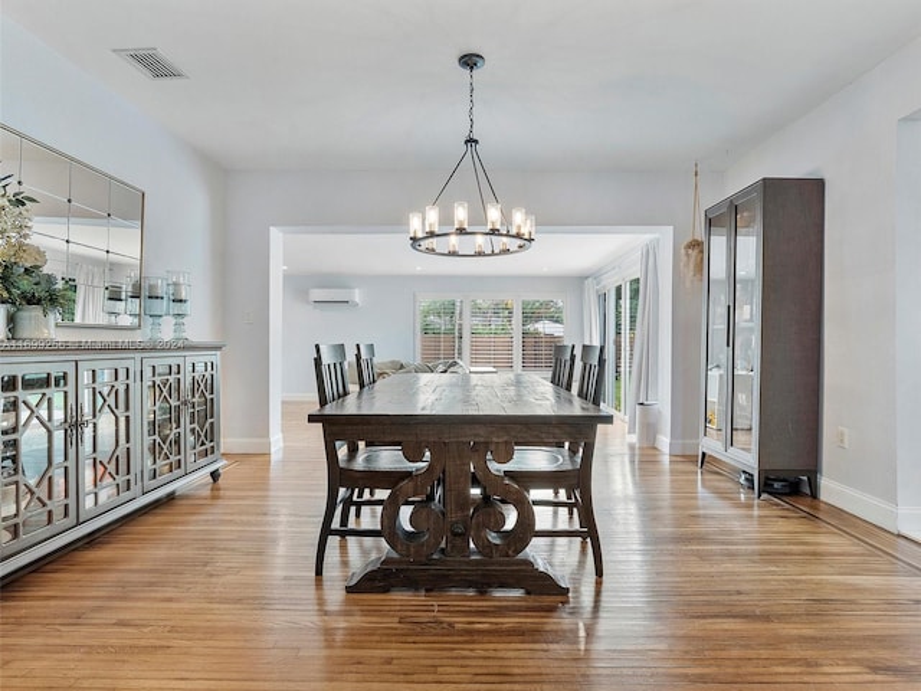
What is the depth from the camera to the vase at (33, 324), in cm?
241.8
